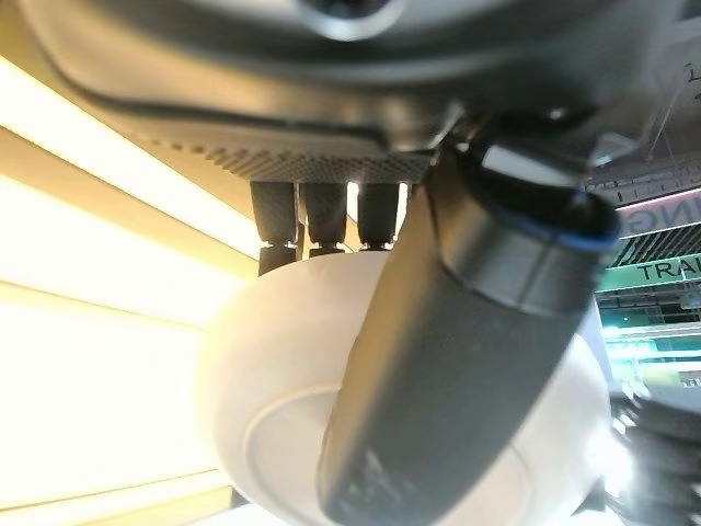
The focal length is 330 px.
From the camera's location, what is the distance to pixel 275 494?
0.119 meters

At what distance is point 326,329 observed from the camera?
0.332 feet

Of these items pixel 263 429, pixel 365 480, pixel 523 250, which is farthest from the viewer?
pixel 263 429

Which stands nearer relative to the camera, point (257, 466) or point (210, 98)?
point (210, 98)

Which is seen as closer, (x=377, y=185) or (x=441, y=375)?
(x=441, y=375)

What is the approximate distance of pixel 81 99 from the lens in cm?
6.2

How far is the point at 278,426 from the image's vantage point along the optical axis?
0.346 ft

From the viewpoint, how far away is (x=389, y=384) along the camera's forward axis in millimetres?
66

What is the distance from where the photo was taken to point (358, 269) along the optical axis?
10.4 centimetres

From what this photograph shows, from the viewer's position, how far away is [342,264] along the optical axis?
10.7cm

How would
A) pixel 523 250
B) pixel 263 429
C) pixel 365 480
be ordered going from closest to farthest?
pixel 523 250, pixel 365 480, pixel 263 429

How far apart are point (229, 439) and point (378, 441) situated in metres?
0.065

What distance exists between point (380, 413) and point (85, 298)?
0.541m

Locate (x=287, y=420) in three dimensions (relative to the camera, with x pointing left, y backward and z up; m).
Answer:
(0.025, -0.104, -0.045)

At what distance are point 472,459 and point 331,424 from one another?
0.113 feet

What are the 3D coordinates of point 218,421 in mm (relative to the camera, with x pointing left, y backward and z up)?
(49, -110, -48)

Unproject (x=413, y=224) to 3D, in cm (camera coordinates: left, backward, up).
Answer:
(-0.9, -6.4, 1.0)

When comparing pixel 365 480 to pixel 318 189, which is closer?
pixel 365 480

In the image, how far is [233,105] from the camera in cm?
6.1

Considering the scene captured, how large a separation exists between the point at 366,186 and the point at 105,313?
0.535m

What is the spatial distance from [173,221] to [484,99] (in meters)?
0.525

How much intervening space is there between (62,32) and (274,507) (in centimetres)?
14.2

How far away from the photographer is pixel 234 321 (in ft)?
0.378
